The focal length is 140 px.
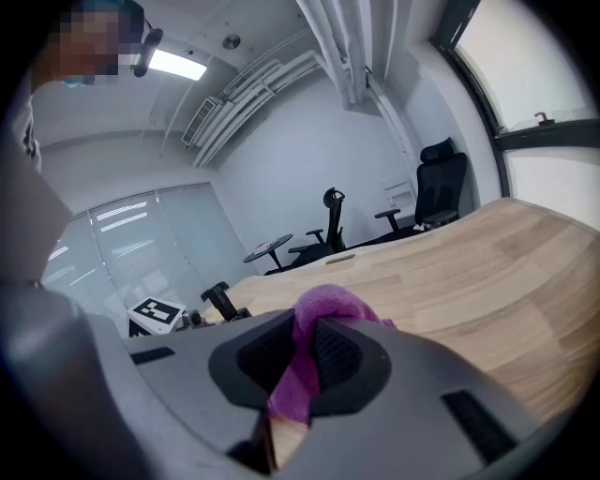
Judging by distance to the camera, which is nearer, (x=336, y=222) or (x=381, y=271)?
(x=381, y=271)

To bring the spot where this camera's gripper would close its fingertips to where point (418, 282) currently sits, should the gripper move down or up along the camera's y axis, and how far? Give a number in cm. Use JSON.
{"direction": "down", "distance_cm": 2.9}

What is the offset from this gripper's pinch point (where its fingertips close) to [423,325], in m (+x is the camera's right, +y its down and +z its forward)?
(0.181, 0.071, 0.044)

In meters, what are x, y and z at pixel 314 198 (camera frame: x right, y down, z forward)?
(0.164, -0.624, 2.028)

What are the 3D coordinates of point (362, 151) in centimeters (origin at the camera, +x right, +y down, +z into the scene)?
(76.5, -116.0, 158.4)

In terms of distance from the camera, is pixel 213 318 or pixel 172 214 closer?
pixel 213 318

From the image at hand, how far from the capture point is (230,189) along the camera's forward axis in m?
2.49

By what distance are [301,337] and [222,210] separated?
2967 mm

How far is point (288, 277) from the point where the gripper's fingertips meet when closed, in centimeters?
47.5

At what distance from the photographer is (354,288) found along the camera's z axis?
319 millimetres

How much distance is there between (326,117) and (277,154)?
35.58 inches

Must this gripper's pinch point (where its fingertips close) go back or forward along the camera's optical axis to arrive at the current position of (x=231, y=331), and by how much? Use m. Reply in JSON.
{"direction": "back", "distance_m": 0.040}

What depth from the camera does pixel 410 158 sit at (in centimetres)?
113.3

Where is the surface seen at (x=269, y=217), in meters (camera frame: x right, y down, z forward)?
(-0.581, -0.408, 2.378)

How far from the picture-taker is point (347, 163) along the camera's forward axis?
170.9cm

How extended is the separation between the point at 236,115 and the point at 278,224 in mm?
1874

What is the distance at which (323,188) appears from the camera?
6.365ft

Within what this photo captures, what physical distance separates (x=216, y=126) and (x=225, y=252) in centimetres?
210.7

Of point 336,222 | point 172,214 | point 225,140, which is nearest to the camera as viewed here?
point 336,222

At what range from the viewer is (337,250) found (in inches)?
55.12

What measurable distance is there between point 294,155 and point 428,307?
87.69 inches

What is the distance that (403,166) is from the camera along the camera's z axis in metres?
1.46

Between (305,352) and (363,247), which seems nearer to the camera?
(305,352)

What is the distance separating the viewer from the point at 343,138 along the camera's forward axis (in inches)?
62.99

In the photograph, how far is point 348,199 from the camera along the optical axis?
1.88 metres

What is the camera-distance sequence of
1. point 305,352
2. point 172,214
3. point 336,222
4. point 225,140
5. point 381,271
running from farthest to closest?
point 225,140, point 172,214, point 336,222, point 381,271, point 305,352

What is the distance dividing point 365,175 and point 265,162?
153.3cm
